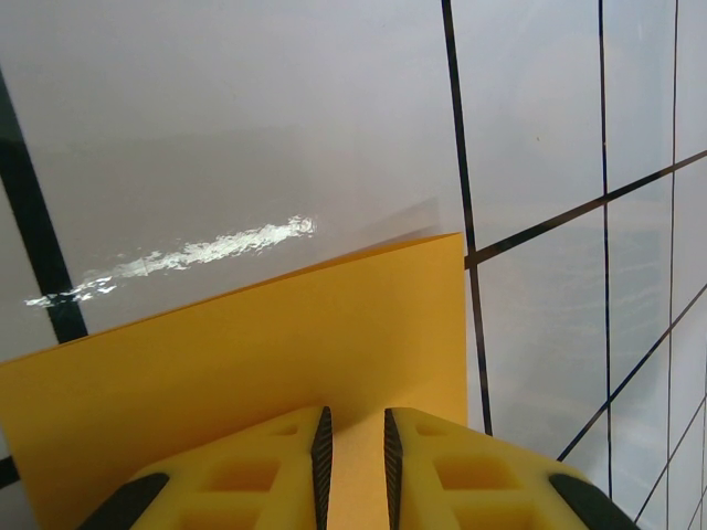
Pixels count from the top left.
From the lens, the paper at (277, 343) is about 0.085 metres away.
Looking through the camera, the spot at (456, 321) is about 0.118 metres away.
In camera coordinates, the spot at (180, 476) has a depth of 0.063 metres.
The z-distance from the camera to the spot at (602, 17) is 0.172 metres.
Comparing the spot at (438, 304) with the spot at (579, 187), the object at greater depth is the spot at (579, 187).
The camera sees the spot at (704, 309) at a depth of 0.329 metres.
